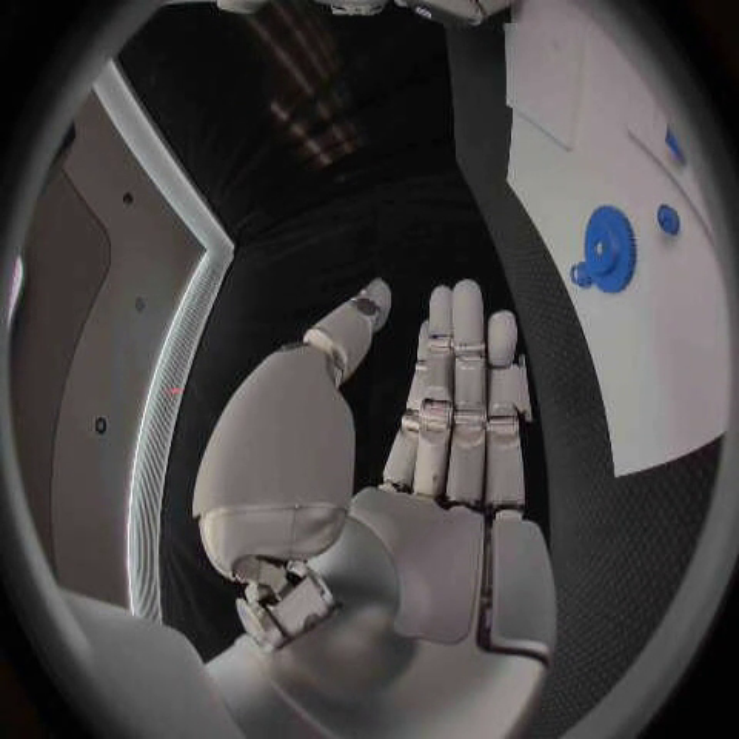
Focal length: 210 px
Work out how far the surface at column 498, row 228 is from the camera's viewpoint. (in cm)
~34.0 centimeters
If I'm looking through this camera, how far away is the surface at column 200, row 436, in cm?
~94.2 centimeters
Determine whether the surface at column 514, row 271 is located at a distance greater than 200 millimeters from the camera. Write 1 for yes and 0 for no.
1
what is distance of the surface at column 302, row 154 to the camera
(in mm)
~967 millimeters
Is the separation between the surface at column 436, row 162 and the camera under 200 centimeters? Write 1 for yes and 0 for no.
1
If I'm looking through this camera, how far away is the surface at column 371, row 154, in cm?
~97.8 centimeters
